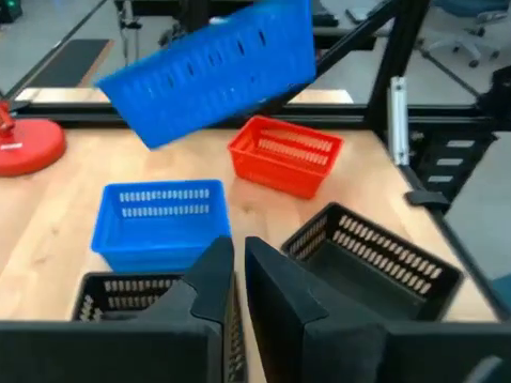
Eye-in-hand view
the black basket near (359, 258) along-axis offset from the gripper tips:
274 millimeters
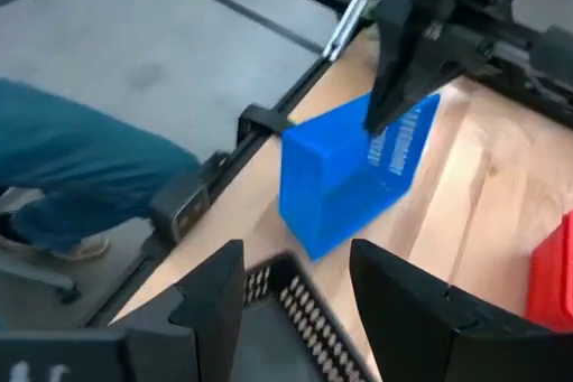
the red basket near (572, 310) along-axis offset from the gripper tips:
127 millimeters
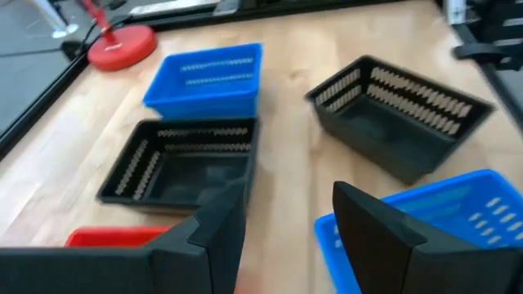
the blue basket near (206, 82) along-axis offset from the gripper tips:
346 millimeters
